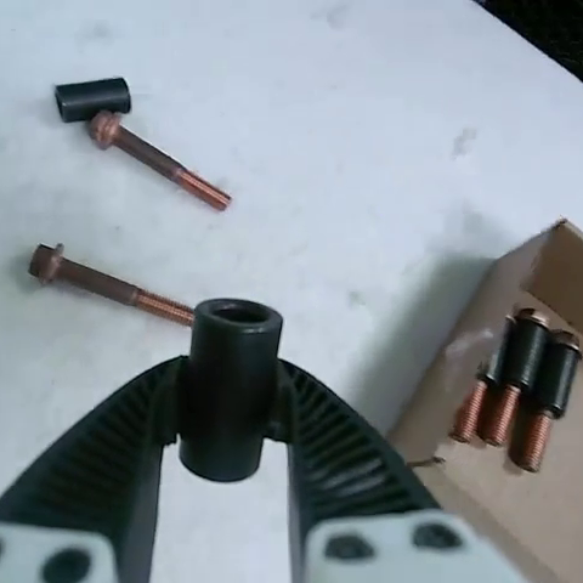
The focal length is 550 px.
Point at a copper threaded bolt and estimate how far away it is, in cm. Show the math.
Pixel: (107, 130)
Edges: (93, 119), (213, 207)
Apparent size = √((213 − 93)² + (207 − 119)²) = 149 px
Physical size ≈ 7.1 cm
Depth = focal length × physical size ÷ apparent size = 550 × 7.1 ÷ 149 = 26.2 cm
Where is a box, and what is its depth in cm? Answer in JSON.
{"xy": [562, 521], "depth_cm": 25.6}
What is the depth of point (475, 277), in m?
0.298
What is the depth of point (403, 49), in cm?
34.9
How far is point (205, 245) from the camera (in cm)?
26.9
